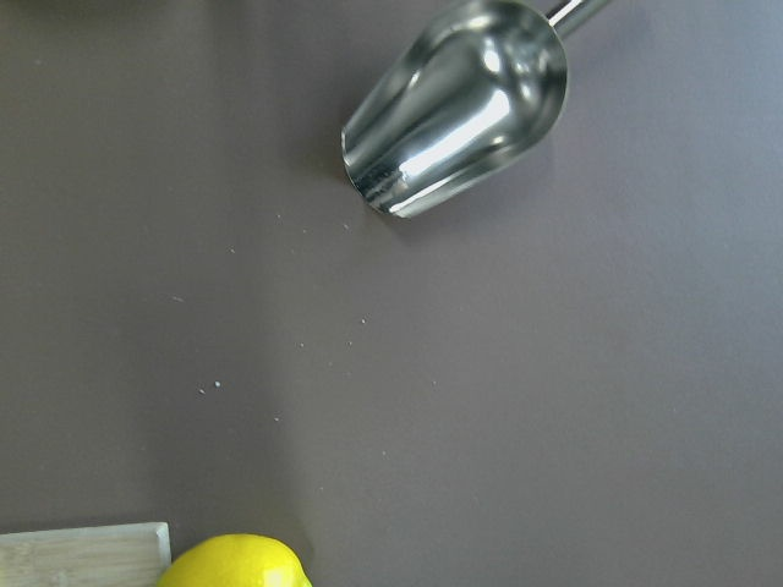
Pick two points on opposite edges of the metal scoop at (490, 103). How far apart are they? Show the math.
True span ≈ 9.4 cm
Edge pixels: (418, 39), (534, 142)
Span in pixels = sqrt((534 - 418)^2 + (142 - 39)^2) = 155 px
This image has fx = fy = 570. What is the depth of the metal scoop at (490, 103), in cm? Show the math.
Distance from the camera = focal length * true span / span in pixels = 570 * 9.4 / 155 = 34.6 cm
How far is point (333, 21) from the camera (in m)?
0.374
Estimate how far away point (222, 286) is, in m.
0.369
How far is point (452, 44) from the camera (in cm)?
34.4
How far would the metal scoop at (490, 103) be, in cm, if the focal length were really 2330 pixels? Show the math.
Distance from the camera = focal length * true span / span in pixels = 2330 * 9.4 / 155 = 141.3 cm
